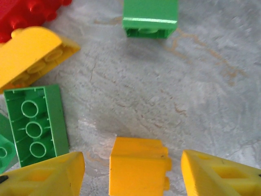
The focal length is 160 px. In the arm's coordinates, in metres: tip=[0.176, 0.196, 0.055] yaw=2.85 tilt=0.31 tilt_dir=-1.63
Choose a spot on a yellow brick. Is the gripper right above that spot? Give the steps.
Yellow brick: pixel (138, 168)
Spot straight below the gripper: (135, 133)
Gap right in the picture ≈ 0.002 m
Gap up in the picture ≈ -0.014 m
Picture right, in the arm's axes = (cos(yaw), sin(yaw)) = (cos(2.85), sin(2.85)) = (-0.958, 0.287)
Picture up, in the arm's axes = (-sin(yaw), cos(yaw)) = (-0.287, -0.958)
Move = gap right × picture right + gap up × picture up = 0.002 × (-0.958, 0.287) + (-0.014) × (-0.287, -0.958) = (0.002, 0.014) m
New position = tip + move = (0.176, 0.196) + (0.002, 0.014) = (0.178, 0.210) m
Distance to move = √(0.002² + 0.014²) = 0.014 m
Lined up (within 0.02 m)? 0.014 < 0.02, so yes
